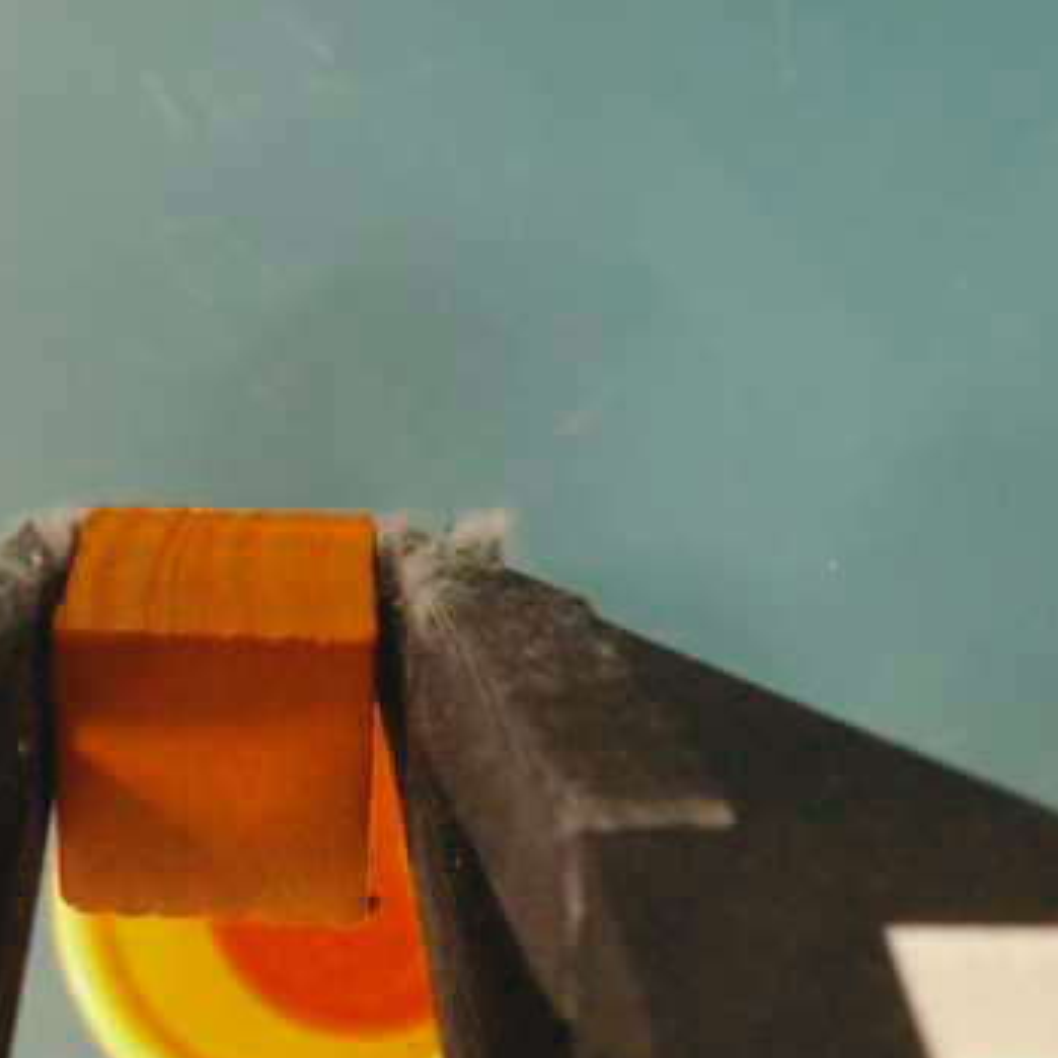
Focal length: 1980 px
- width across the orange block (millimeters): 22
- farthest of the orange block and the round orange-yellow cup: round orange-yellow cup
